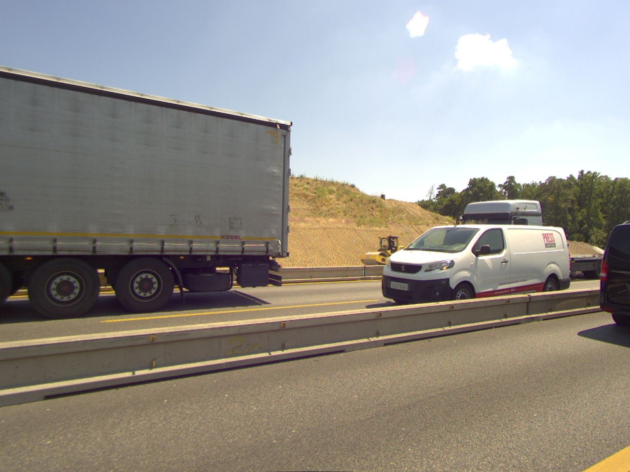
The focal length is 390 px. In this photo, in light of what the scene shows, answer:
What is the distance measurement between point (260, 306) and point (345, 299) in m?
2.19

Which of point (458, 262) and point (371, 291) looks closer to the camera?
point (458, 262)

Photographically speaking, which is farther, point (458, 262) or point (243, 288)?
point (243, 288)

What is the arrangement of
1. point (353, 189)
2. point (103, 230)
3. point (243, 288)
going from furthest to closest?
point (353, 189)
point (243, 288)
point (103, 230)

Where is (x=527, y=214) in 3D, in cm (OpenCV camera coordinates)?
(786, -77, 1433)

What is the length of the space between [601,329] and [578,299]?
70 cm

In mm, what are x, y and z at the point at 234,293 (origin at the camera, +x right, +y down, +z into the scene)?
(-2012, 1362, 9617)

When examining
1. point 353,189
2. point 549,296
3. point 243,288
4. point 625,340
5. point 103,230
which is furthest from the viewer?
point 353,189

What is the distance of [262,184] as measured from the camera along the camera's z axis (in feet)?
27.8

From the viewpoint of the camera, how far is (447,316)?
20.7 ft

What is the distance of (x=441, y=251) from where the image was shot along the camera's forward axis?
8466mm

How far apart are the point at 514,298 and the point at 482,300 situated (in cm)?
98

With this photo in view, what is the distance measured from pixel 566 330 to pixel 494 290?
81.2 inches

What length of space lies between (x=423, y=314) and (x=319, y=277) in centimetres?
742

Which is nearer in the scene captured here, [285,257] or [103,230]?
[103,230]

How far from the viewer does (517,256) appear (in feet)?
29.0

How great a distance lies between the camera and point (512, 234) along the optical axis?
29.0ft

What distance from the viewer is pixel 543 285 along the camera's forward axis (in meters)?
9.56

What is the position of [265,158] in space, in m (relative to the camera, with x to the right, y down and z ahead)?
(-1.08, -1.64, 8.51)

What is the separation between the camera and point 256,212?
8.44 meters

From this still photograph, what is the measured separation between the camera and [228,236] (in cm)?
815

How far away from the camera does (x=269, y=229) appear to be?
339 inches

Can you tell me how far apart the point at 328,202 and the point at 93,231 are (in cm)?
5131
